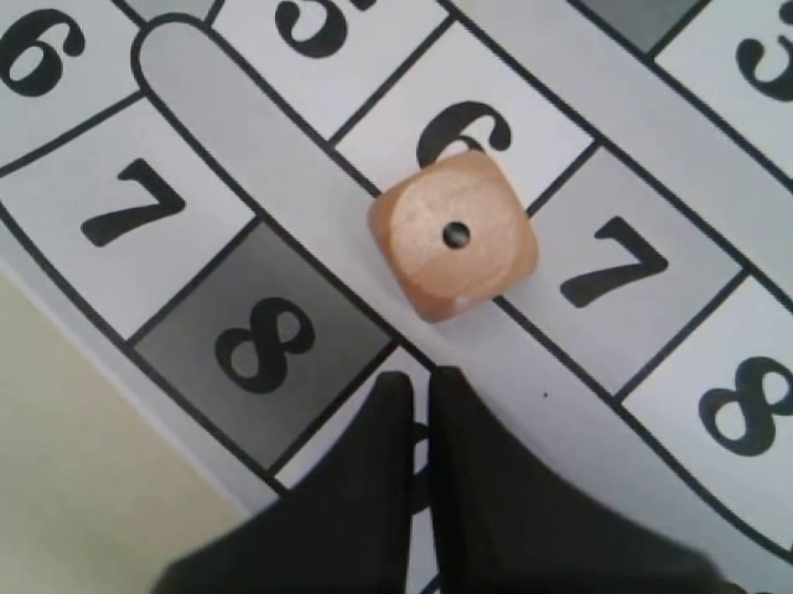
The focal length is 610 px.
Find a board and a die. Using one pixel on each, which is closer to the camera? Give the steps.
Board: at (200, 151), depth ≈ 15.2 cm
Die: at (452, 234), depth ≈ 11.9 cm
Comparison: 11.9 < 15.2
Answer: die
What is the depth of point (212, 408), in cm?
14.9
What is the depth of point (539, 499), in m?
0.070
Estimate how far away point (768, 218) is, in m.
0.145
